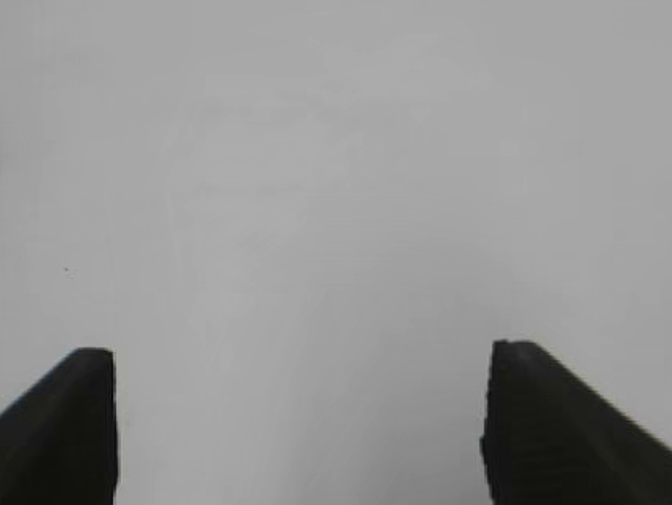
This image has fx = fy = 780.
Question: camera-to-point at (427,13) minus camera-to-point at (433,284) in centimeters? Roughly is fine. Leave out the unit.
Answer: 12

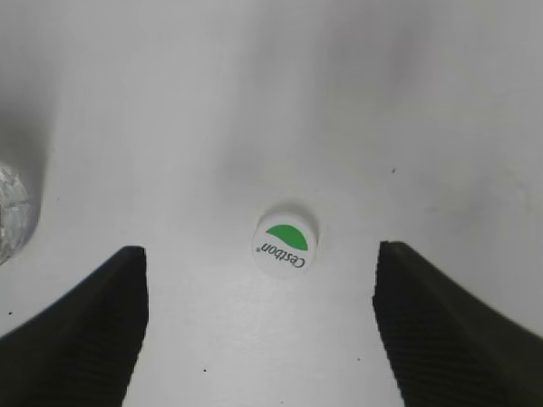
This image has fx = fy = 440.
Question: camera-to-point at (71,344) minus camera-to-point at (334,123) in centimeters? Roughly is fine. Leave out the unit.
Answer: -13

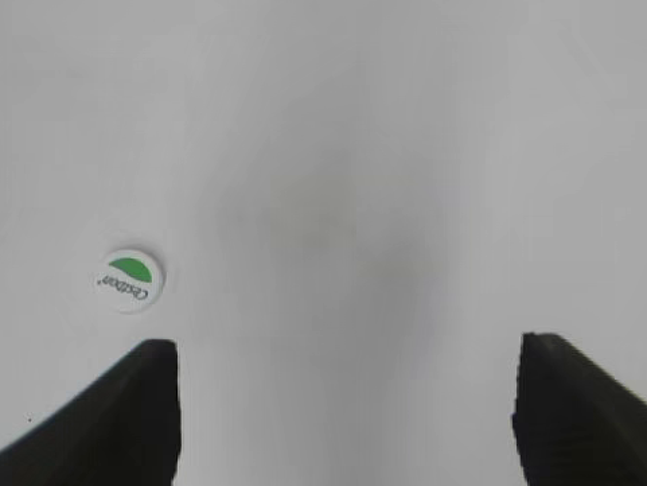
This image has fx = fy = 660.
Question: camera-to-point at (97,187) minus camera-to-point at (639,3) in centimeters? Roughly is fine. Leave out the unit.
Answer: -6

